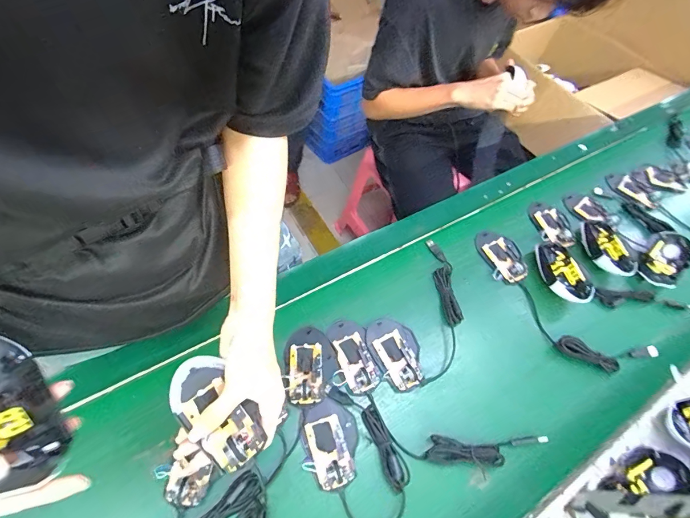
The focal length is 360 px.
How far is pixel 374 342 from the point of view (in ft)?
1.766

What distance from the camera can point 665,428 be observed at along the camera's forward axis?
1.660 feet

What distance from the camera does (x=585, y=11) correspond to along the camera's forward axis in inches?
24.52

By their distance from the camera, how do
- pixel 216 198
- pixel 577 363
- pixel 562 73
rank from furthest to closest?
1. pixel 562 73
2. pixel 577 363
3. pixel 216 198

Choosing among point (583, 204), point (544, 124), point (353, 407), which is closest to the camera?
point (353, 407)

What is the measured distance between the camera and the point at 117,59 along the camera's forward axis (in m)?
0.215

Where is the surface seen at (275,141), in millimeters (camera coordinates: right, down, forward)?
(-73, -123, 378)

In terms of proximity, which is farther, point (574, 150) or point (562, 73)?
point (562, 73)

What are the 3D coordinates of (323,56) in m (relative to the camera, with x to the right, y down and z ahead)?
(-0.019, -0.177, 0.317)

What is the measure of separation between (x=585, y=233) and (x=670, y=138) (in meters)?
0.481

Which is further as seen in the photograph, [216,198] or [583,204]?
[583,204]

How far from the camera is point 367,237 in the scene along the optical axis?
65.3 centimetres

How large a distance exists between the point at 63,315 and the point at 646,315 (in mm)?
819

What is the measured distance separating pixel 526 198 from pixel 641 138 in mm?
417

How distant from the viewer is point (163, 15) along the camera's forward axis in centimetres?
21.3

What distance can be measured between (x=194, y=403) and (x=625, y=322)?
2.171 feet

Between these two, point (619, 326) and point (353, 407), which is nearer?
point (353, 407)

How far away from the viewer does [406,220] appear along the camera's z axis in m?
0.668

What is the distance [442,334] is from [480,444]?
0.156 m

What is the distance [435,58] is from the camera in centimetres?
83.9

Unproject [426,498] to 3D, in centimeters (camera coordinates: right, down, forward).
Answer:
(10.5, 30.9, 46.8)

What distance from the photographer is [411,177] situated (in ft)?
3.390

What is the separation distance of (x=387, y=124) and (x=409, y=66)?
0.591 ft
